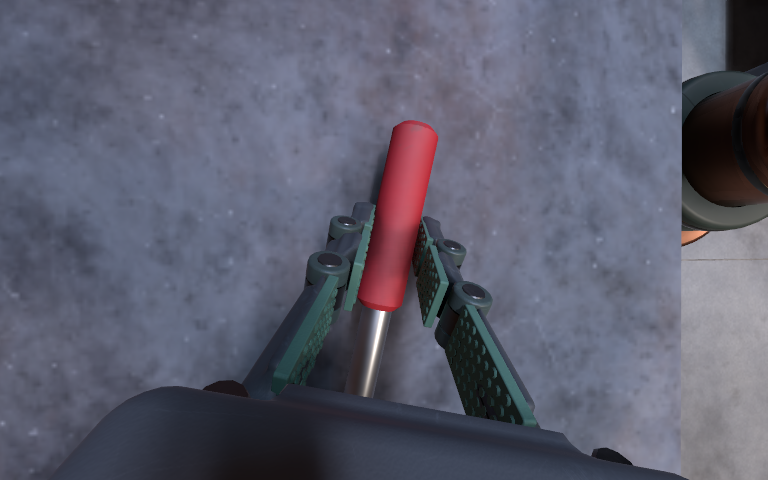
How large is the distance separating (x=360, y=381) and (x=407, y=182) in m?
0.116

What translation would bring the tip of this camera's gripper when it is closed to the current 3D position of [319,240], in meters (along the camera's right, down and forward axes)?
(-0.050, -0.001, 0.039)

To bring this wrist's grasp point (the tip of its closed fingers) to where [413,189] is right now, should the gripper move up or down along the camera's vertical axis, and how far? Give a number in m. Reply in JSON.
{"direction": "up", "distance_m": 0.029}

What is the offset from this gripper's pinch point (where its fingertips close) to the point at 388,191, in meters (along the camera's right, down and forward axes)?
(-0.003, -0.029, -0.001)

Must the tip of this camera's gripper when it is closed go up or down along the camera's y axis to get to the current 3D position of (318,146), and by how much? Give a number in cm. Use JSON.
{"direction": "up", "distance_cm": 6.6}

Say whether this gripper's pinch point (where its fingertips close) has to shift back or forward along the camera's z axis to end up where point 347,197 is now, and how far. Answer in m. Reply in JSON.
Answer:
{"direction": "forward", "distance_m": 0.040}

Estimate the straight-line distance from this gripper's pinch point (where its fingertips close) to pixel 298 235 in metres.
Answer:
0.075

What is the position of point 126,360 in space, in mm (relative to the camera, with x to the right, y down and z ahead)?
(-173, 81, 201)

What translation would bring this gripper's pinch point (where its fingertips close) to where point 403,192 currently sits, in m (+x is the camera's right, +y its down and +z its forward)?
(0.005, -0.028, -0.003)

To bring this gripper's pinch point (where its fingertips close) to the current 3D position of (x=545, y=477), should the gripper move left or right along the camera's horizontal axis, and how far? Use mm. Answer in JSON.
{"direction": "right", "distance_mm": 17}

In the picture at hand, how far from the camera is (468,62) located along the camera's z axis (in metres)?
0.215

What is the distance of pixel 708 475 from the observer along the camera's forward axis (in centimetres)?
118.7

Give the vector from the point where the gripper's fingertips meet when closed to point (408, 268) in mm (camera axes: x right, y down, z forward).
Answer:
(9, 15, 4)

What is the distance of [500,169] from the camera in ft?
0.714

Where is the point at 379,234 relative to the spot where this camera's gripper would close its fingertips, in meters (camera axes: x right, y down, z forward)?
(-0.008, -0.004, -0.001)

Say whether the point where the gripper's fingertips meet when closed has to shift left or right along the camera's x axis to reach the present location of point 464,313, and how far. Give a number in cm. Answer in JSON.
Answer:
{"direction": "right", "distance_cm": 2.3}

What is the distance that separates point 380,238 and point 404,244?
14 mm

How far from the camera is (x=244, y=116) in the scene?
0.205 m

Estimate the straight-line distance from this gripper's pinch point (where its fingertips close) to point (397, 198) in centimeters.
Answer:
2.5
